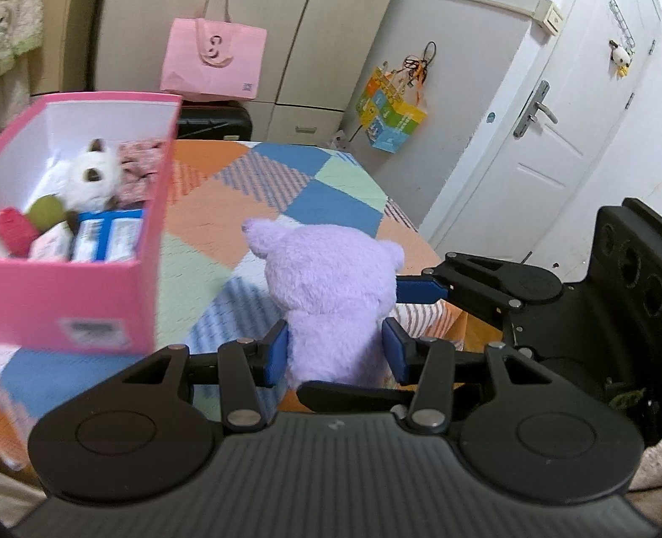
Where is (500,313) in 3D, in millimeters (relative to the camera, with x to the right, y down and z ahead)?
(95, 26, 158)

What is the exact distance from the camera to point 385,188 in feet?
3.751

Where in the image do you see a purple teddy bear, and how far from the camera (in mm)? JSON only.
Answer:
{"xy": [331, 297], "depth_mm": 141}

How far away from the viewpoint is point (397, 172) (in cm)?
106.6

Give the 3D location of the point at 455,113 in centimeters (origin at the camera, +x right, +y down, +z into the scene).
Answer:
(37.6, -46.3, 80.9)

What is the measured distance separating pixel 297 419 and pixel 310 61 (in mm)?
1256

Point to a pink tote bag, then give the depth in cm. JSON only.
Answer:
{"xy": [213, 61], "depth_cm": 74.8}

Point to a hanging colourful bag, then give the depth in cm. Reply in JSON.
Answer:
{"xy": [392, 116], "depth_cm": 89.0}

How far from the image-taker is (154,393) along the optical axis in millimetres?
62

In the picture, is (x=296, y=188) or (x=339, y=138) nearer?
(x=296, y=188)

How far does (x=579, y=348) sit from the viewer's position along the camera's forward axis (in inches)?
4.45

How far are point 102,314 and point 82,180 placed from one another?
0.564ft

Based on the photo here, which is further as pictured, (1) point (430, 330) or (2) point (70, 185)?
(1) point (430, 330)

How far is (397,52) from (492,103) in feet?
1.627

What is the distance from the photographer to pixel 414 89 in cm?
87.6

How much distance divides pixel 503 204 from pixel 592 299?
3.600 feet

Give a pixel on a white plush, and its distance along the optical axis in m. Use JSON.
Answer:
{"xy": [93, 179], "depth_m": 0.238}

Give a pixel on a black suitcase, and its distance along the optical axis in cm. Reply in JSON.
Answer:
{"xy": [217, 122], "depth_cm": 83.1}

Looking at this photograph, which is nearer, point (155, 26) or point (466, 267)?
point (466, 267)

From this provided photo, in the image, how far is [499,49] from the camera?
2.047ft

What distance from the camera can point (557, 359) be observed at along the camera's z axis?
11.2 centimetres

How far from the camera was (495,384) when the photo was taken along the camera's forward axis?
0.068m

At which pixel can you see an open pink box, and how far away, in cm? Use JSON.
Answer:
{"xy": [78, 297], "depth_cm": 14.2}
